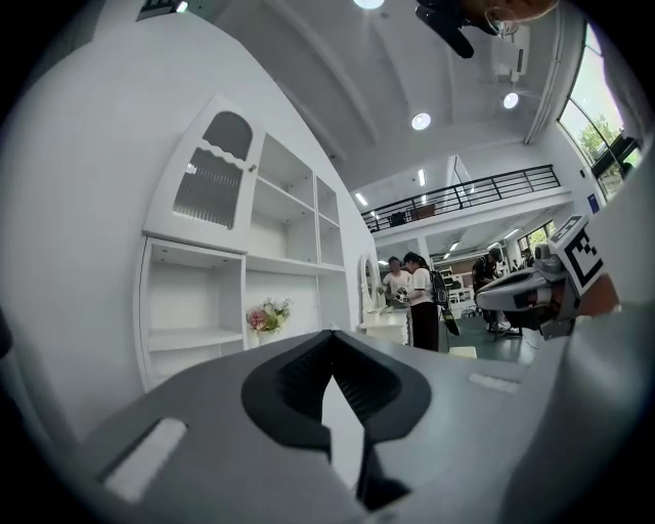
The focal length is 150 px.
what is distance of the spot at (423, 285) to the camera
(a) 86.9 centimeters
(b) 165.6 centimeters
b
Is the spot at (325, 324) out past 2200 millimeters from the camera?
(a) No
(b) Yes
a
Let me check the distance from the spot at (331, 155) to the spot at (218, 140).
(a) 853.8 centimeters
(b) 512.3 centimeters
b
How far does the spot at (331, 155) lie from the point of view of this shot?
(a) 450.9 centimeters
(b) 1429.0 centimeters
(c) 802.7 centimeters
a
